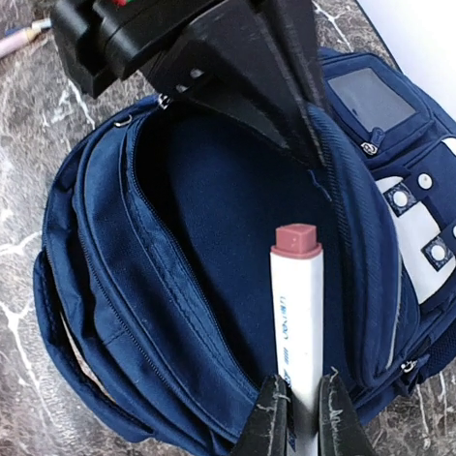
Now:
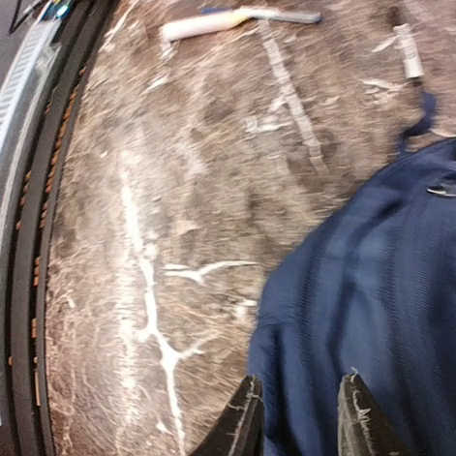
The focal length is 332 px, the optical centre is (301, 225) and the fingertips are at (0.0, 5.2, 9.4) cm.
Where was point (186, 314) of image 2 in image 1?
[17, 282]
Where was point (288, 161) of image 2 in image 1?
[73, 140]
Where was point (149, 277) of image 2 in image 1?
out of view
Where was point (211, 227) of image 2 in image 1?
[23, 208]
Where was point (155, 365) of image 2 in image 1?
[4, 330]
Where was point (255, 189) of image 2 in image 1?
[50, 170]
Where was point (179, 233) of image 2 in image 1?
[2, 221]
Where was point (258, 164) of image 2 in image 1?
[52, 149]
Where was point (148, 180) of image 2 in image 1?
out of view
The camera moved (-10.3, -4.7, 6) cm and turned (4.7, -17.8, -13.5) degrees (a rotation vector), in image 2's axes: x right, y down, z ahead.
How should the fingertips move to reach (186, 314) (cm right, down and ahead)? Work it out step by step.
In image 1: (17, 282)
Lens distortion: too large to triangulate
Estimated depth ≈ 23.5 cm
Right of the camera ≈ -8.7 cm
Down from the camera ≈ 6.8 cm
Offset = (right, down, depth) - fingertips = (-8.7, 6.8, 23.5) - (0.0, 5.2, 9.4) = (-8.7, 1.6, 14.1) cm
Between the fingers? no
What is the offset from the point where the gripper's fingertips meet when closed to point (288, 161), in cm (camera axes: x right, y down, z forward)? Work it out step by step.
In image 1: (73, 140)
Lens distortion: too large to triangulate
Estimated depth ≈ 28.5 cm
Right of the camera = (x - centre x) × depth / focal length = (288 - 301) × 28.5 / 332 = -1.1 cm
Down from the camera = (y - centre y) × depth / focal length = (161 - 225) × 28.5 / 332 = -5.5 cm
Offset = (right, down, depth) - fingertips = (-1.1, -5.5, 28.5) - (0.0, 5.2, 9.4) = (-1.1, -10.7, 19.1) cm
Between the fingers? no
